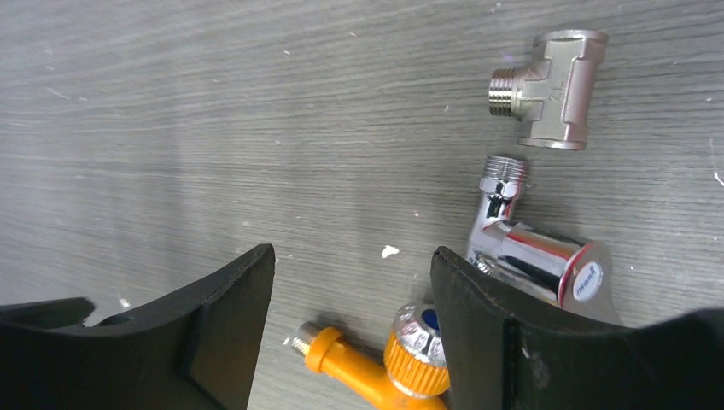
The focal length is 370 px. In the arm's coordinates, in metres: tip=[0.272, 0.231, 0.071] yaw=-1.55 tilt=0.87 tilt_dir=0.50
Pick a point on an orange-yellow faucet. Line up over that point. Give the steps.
Orange-yellow faucet: at (403, 384)
Where the gripper would land: (403, 230)
Error right in the picture: about 0.014 m
Error up in the picture: about -0.069 m
Picture right, in the arm's axes = (cos(yaw), sin(yaw)) = (cos(-1.55), sin(-1.55)) = (0.021, -1.000)
Picture up, in the arm's axes = (-sin(yaw), cos(yaw)) = (1.000, 0.021)
Move = error right * picture right + error up * picture up = 0.014 * (0.021, -1.000) + (-0.069) * (1.000, 0.021) = (-0.069, -0.015) m
Target = tip + move = (0.272, 0.231) + (-0.069, -0.015) = (0.203, 0.216) m
Distance to move = sqrt((-0.069)^2 + (-0.015)^2) = 0.071 m
Lined up before moving (within 0.02 m)? 0.071 >= 0.02, so no
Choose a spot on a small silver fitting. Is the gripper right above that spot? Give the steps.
Small silver fitting: at (539, 93)
Where the gripper would land: (403, 230)
Error right in the picture: about 0.064 m
Error up in the picture: about 0.064 m
Picture right, in the arm's axes = (cos(yaw), sin(yaw)) = (cos(-1.55), sin(-1.55)) = (0.021, -1.000)
Picture up, in the arm's axes = (-sin(yaw), cos(yaw)) = (1.000, 0.021)
Move = error right * picture right + error up * picture up = 0.064 * (0.021, -1.000) + 0.064 * (1.000, 0.021) = (0.065, -0.063) m
Target = tip + move = (0.272, 0.231) + (0.065, -0.063) = (0.337, 0.168) m
Distance to move = sqrt(0.065^2 + (-0.063)^2) = 0.091 m
Lined up (within 0.02 m)? 0.091 >= 0.02, so no
